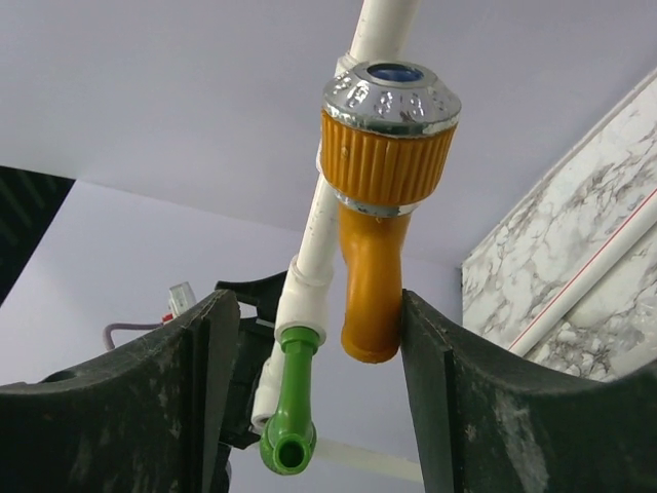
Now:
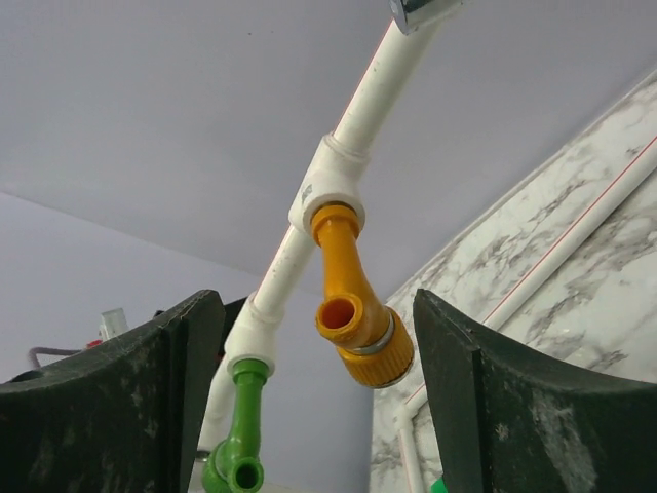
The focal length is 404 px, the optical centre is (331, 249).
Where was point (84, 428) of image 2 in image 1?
on the gripper
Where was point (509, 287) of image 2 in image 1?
[616, 224]
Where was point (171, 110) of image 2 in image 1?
[220, 77]
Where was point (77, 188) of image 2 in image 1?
[152, 171]
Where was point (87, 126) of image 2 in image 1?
[148, 108]
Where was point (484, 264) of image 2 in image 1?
[582, 201]
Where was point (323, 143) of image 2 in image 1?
[339, 65]
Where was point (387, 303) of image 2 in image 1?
[472, 255]
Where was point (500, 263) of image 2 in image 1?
[603, 197]
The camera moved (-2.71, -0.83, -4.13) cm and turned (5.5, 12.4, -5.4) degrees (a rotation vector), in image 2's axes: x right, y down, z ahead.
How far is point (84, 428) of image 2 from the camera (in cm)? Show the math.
Match in image 1: it moves with the camera, so can't triangulate
Depth by eye: about 6.8 cm
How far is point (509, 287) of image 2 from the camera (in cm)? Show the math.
Match in image 1: (616, 224)
Lens distortion: small
Corrected for the turn = (616, 224) rotated by (-5.5, -12.4, 5.4) degrees = (500, 284)
Disparity in x = 500 - 509 = -9 px, too small to triangulate
Depth by eye: about 61.9 cm
